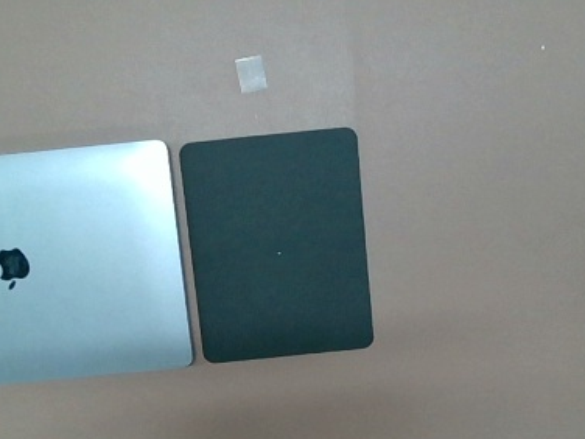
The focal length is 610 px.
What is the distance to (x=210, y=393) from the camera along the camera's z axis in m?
0.569

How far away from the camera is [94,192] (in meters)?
0.550

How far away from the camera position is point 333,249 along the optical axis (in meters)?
0.565

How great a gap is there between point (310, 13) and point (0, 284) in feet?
1.234

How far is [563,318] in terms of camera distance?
1.885ft

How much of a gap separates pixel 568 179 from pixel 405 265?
17.2 cm

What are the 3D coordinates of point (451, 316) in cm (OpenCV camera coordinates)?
(15.3, 9.3, 57.2)

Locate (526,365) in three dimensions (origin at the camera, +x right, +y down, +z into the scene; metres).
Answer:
(0.228, 0.142, 0.576)

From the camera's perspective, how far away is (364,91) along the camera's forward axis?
561 millimetres

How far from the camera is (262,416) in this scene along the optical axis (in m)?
0.572

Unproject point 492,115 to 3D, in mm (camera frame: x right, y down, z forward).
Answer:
(183, -94, 565)

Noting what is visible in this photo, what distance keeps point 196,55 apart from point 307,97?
10.6 centimetres

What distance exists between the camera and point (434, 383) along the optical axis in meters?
0.574

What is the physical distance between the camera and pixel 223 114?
55.9cm

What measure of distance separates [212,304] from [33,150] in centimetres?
21.6

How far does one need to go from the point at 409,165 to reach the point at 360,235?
0.079 m

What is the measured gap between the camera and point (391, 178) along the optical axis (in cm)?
56.5

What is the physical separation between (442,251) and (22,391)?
1.393 feet
